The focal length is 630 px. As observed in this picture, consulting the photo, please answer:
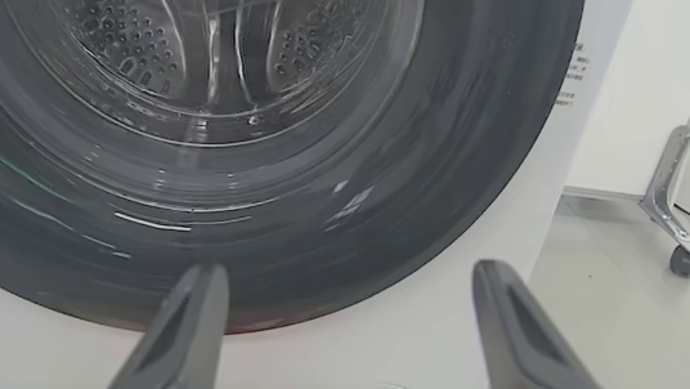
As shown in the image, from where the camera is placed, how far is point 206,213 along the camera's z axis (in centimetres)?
46.3

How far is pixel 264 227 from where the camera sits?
1.496ft

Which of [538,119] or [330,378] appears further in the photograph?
[330,378]

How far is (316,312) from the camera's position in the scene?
0.475 metres

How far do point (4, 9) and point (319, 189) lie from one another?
0.248 meters

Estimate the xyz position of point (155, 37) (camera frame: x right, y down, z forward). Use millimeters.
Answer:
(-138, -114, 460)

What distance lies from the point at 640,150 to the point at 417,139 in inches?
37.87

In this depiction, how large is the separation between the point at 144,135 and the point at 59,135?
6.0 centimetres

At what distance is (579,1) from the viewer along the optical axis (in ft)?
1.295

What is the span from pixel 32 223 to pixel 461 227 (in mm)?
306

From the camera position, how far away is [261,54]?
46.6cm

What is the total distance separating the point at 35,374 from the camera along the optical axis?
0.518m

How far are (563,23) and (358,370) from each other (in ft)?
1.175

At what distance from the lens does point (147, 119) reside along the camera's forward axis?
18.34 inches

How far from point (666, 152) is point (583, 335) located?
0.448 metres

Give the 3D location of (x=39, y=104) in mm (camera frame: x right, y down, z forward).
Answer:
(-215, -63, 443)

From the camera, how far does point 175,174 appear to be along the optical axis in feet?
1.584

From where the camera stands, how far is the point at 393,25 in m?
0.445

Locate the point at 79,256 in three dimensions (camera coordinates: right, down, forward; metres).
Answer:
(-0.193, 0.046, 0.454)
